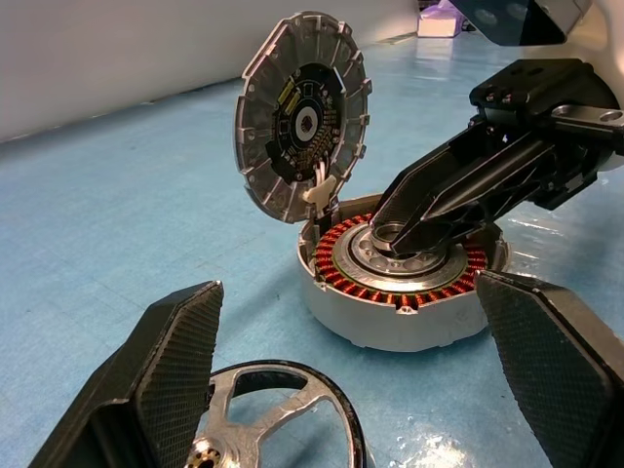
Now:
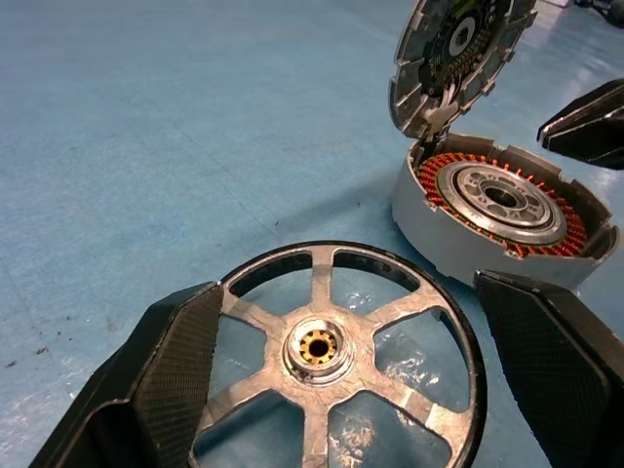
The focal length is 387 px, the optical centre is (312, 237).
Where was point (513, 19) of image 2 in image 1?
[350, 92]
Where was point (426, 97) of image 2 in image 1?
[295, 183]
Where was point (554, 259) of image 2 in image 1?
[451, 300]
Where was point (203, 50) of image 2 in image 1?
[119, 192]
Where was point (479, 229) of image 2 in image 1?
[375, 293]
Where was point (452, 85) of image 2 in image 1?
[321, 162]
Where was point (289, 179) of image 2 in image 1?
hidden
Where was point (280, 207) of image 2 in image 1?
hidden
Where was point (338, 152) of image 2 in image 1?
[253, 250]
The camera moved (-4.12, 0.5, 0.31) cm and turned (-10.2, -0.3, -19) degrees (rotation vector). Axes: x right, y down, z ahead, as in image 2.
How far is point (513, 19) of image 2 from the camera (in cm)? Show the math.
In image 1: (350, 92)
Lens distortion: small
Without the rotation = (350, 92) rotated by (10.2, 0.3, 19) degrees = (416, 31)
Disparity in x = 416 − 513 = -97 px
Pixels from centre = 416 − 312 = 104 px
Depth = (focal length × move right − pixels from centre × move ahead) / disparity = (387 × (-4.12) − 104 × 0.31) / (-97) = (-1594.44 − 32.24) / (-97) = -1626.68 / (-97) = 16.8 cm
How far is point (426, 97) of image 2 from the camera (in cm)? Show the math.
In image 1: (295, 183)
Lens distortion: small
Without the rotation = (295, 183) rotated by (10.2, 0.3, 19) degrees = (327, 109)
Disparity in x = 327 − 426 = -99 px
Pixels from centre = 327 − 312 = 15 px
Depth = (focal length × move right − pixels from centre × move ahead) / disparity = (387 × (-4.12) − 15 × 0.31) / (-99) = (-1594.44 − 4.65) / (-99) = -1599.09 / (-99) = 16.2 cm
